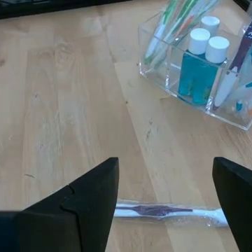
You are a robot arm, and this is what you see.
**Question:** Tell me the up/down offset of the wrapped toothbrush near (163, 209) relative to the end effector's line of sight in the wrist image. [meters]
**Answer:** down 0.097

